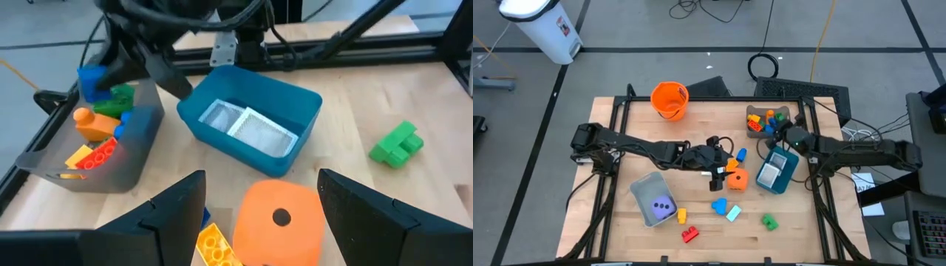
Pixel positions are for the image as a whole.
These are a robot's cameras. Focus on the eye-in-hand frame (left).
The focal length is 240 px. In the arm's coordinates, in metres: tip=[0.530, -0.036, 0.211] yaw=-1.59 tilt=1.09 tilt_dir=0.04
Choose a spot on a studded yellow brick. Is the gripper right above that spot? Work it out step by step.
Studded yellow brick: at (215, 248)
Spot straight below the gripper: (266, 258)
Offset right in the picture ≈ -0.058 m
Offset up in the picture ≈ 0.027 m
Picture right, in the arm's axes = (cos(yaw), sin(yaw)) = (cos(-1.59), sin(-1.59)) = (-0.019, -1.000)
Picture up, in the arm's axes = (-sin(yaw), cos(yaw)) = (1.000, -0.019)
Move = offset right × picture right + offset up × picture up = -0.058 × (-0.019, -1.000) + 0.027 × (1.000, -0.019) = (0.028, 0.057) m
New position = tip + move = (0.530, -0.036) + (0.028, 0.057) = (0.558, 0.021) m
Length of the move = √(0.028² + 0.057²) = 0.064 m
Lined up (within 0.02 m)? 0.064 ≥ 0.02, so no
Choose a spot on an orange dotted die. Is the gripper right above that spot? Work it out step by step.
Orange dotted die: at (280, 222)
Spot straight below the gripper: (266, 258)
Offset right in the picture ≈ 0.015 m
Offset up in the picture ≈ 0.029 m
Picture right, in the arm's axes = (cos(yaw), sin(yaw)) = (cos(-1.59), sin(-1.59)) = (-0.019, -1.000)
Picture up, in the arm's axes = (-sin(yaw), cos(yaw)) = (1.000, -0.019)
Move = offset right × picture right + offset up × picture up = 0.015 × (-0.019, -1.000) + 0.029 × (1.000, -0.019) = (0.029, -0.016) m
New position = tip + move = (0.530, -0.036) + (0.029, -0.016) = (0.559, -0.052) m
Length of the move = √(0.029² + (-0.016)²) = 0.033 m
Lined up (within 0.02 m)? 0.033 ≥ 0.02, so no
